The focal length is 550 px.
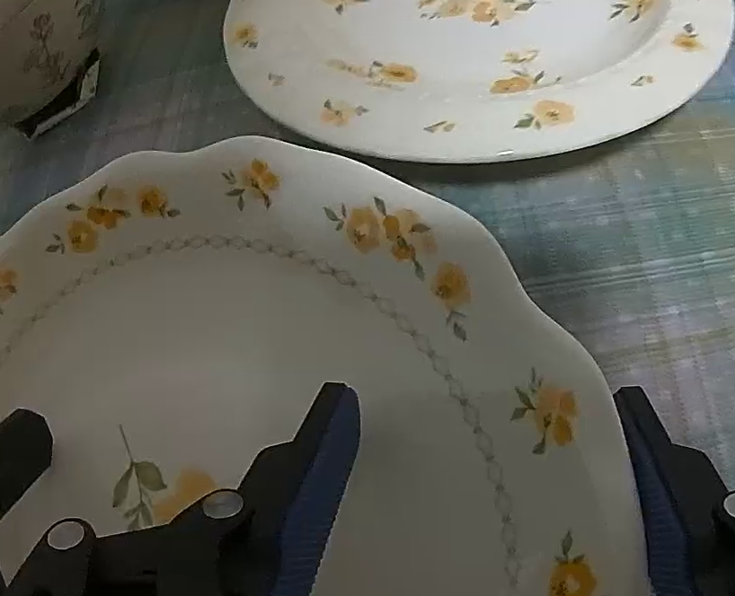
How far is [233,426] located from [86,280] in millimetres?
66

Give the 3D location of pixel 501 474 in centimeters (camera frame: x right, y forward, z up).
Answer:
(2.7, 10.9, -3.7)

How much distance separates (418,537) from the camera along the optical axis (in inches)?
4.49

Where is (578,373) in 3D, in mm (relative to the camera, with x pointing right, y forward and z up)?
(39, 99, -15)

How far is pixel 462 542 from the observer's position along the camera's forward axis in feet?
0.358

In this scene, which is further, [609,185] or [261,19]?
[261,19]

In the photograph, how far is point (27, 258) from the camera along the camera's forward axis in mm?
151

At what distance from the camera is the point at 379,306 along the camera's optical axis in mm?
133

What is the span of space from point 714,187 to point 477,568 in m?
0.145

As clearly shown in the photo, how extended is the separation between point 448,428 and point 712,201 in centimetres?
12.0

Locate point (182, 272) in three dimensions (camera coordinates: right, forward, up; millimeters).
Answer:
(-53, 153, 7)

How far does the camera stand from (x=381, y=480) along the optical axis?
122mm

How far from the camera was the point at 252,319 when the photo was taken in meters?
0.146

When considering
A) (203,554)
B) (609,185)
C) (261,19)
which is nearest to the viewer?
(203,554)

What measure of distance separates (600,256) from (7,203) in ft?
0.866

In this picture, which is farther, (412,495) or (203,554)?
(412,495)

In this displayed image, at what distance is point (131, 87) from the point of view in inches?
9.53

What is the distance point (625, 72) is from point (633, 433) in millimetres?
113

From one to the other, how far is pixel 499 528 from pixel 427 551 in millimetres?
17

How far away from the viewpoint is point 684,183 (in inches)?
6.36

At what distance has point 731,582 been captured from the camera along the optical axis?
0.057 m

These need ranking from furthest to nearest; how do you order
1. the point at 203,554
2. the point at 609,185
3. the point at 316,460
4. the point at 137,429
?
the point at 609,185 > the point at 137,429 > the point at 316,460 > the point at 203,554
